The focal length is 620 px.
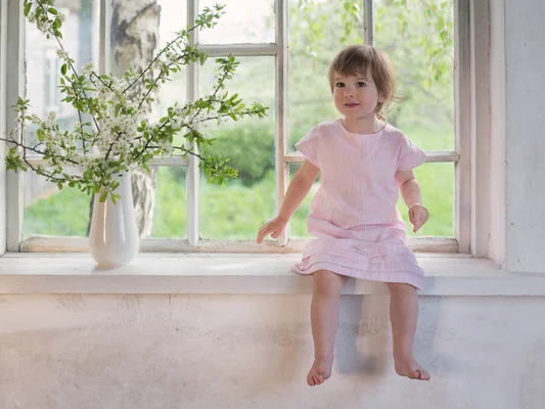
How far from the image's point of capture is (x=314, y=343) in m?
1.52

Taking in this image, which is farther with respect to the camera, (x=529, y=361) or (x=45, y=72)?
(x=45, y=72)

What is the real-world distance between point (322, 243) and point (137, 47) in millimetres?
871

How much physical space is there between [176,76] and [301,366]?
3.16ft

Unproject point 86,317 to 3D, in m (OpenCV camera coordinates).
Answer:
(-0.51, 0.31, 1.69)

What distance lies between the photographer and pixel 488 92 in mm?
1797

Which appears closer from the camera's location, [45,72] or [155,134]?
[155,134]

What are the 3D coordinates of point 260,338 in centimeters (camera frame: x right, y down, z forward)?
(-3, 37, 168)

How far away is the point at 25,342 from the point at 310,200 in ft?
3.02

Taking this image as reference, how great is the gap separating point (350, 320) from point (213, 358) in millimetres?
388

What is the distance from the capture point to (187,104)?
1.66m

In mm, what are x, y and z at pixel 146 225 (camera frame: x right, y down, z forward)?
(-399, 67, 1968)

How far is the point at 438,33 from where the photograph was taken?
1887 mm

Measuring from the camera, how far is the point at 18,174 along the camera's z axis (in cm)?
190

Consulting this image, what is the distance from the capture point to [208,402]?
169 cm

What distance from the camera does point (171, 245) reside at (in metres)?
1.95

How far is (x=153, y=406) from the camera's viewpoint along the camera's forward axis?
5.58 ft

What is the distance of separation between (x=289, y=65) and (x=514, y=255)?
0.87 meters

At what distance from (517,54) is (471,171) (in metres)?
0.38

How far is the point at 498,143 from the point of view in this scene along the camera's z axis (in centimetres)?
170
